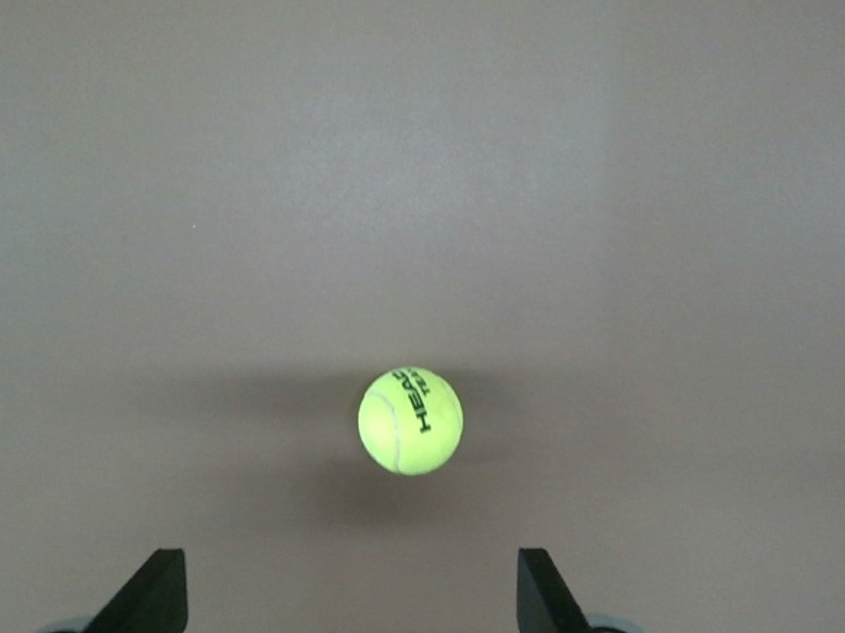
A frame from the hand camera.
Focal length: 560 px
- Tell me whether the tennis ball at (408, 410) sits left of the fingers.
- No
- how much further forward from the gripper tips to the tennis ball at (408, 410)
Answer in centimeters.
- 16.5 cm
